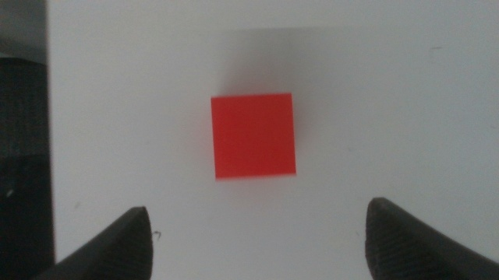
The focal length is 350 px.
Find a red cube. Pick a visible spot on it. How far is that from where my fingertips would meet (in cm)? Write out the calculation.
Where the fingertips would meet: at (264, 226), depth ≈ 11.9 cm
Red cube: at (255, 135), depth ≈ 20.7 cm
Ahead = object depth - fingertip depth = 20.7 - 11.9 = 8.8 cm
Right of the fingertips ≈ -0.3 cm
Down from the fingertips ≈ -3.2 cm
Distance = sqrt(ahead^2 + right^2 + down^2) = sqrt(8.8^2 + (-0.3)^2 + (-3.2)^2) = 9.4 cm
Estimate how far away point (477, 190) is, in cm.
26.1
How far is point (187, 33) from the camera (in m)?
0.25
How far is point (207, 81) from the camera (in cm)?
25.3
